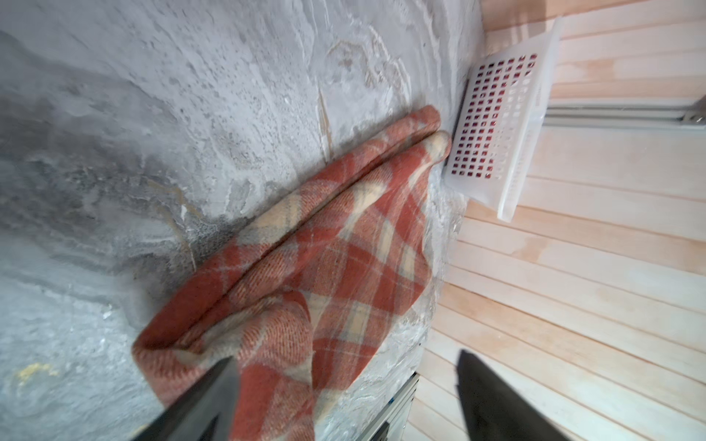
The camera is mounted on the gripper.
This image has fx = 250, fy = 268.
How far are the fingers' ends from the white basket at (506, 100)? Give it in m. A rough figure will do. 0.40 meters
In the direction the gripper is pointing, how far off is the cloth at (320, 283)? Give it in m. A rough figure will do. 0.11 meters
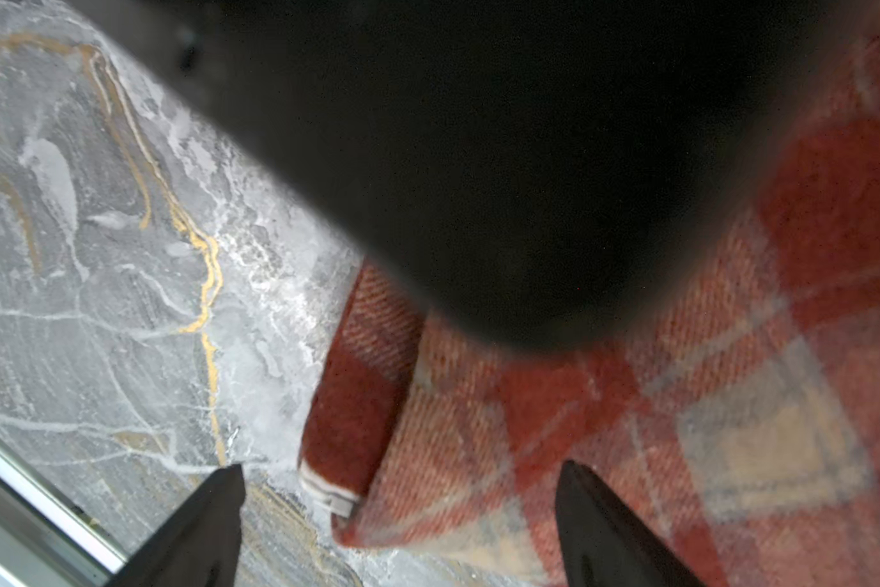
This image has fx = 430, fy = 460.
How far are the fingers' ends from the cloth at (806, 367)? Give it in m. A rough figure will do. 0.11 meters
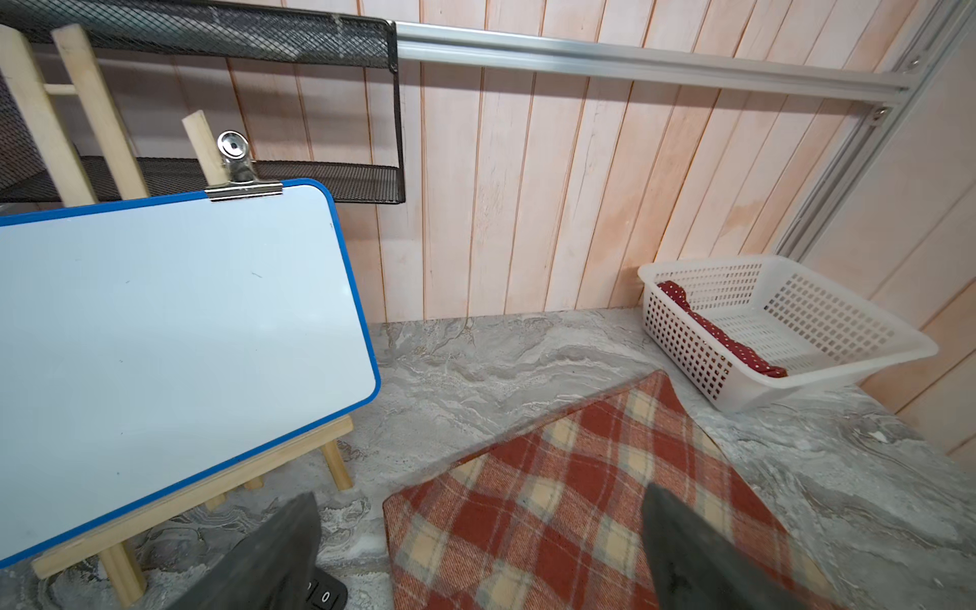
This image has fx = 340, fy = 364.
How far are the fingers' ends from the cloth at (516, 532)? Give it in m. A rough figure will do. 0.28 meters
